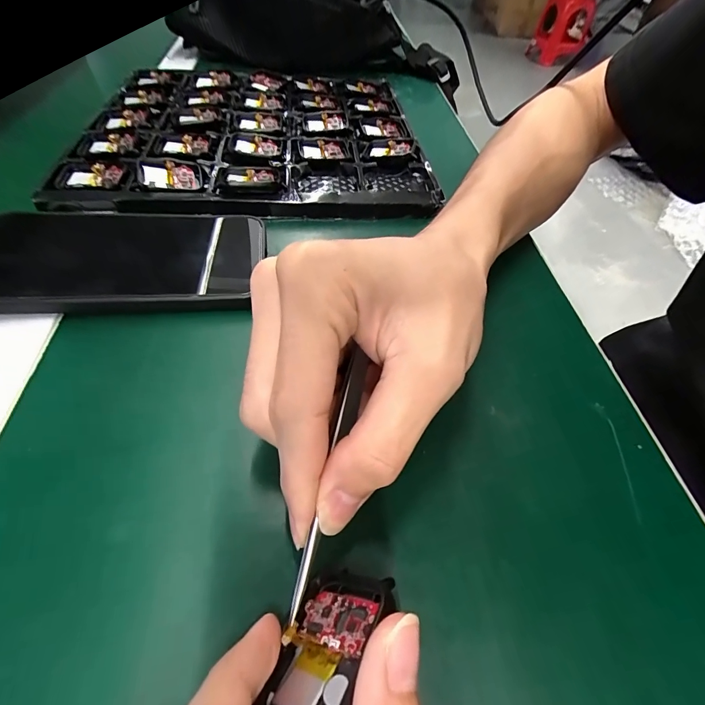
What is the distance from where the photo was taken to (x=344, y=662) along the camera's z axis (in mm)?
99

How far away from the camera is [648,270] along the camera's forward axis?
1365mm

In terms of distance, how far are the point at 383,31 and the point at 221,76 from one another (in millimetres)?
203

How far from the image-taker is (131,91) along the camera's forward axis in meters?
0.368

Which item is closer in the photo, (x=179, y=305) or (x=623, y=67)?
(x=179, y=305)

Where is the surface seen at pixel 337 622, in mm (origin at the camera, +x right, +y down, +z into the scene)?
(-5, 83, 113)

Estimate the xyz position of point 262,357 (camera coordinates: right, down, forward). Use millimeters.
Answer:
(-32, 2, 130)

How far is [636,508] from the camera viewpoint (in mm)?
157

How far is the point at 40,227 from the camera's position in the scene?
0.717 ft

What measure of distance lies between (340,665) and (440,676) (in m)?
0.045

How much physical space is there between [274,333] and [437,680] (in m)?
0.127

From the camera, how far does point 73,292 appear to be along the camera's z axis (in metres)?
0.192

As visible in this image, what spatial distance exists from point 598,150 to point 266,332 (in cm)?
32.4

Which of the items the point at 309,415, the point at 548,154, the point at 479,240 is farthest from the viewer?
the point at 548,154

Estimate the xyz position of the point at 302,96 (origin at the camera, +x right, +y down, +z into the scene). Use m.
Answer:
(-0.052, -0.263, 0.375)

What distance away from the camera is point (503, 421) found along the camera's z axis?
17.8 centimetres

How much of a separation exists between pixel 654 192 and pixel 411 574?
2089mm

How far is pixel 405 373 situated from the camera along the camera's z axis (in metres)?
0.125

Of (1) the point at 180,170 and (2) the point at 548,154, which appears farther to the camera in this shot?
(1) the point at 180,170

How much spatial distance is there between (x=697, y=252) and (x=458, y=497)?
184.5 centimetres

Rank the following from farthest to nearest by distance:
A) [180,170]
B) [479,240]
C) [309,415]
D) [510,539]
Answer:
[180,170], [479,240], [510,539], [309,415]

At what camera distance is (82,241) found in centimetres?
21.4
